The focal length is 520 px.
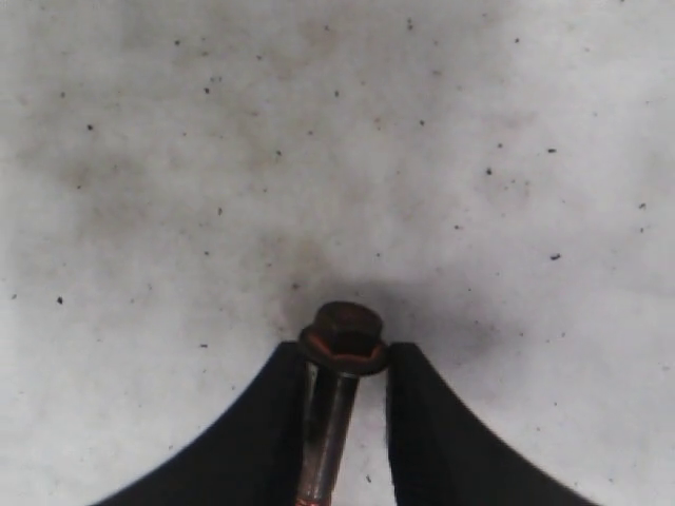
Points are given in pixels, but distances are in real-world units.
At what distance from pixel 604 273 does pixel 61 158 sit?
0.438 ft

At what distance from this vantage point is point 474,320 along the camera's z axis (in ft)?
0.423

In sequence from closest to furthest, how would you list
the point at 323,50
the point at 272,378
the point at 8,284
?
the point at 272,378 → the point at 323,50 → the point at 8,284

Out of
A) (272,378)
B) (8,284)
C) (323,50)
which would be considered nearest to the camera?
(272,378)

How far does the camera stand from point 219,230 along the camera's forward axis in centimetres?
13.0

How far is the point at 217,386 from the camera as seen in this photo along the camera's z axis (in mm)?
141

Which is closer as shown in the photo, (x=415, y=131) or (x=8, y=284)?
(x=415, y=131)

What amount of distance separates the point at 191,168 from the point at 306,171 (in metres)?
0.028

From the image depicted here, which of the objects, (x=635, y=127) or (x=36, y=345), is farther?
(x=36, y=345)

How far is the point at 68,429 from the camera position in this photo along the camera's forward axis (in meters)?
0.149

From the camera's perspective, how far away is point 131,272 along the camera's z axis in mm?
135

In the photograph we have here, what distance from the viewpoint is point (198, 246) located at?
131 mm

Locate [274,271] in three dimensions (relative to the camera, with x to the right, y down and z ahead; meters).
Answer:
(-0.016, 0.010, 0.131)

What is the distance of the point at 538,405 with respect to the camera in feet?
0.436

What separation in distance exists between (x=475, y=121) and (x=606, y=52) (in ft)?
0.098

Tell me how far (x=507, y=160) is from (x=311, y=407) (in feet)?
0.229

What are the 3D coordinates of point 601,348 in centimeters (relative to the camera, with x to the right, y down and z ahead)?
(6.4, 2.9, 12.7)

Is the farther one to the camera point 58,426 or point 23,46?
point 58,426

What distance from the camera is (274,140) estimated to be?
12.3cm

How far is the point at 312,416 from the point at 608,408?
0.075 m

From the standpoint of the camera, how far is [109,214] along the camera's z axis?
13.2 centimetres

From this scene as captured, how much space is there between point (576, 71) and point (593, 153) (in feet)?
0.060

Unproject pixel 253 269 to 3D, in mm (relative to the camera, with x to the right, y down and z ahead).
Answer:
(-21, 10, 131)
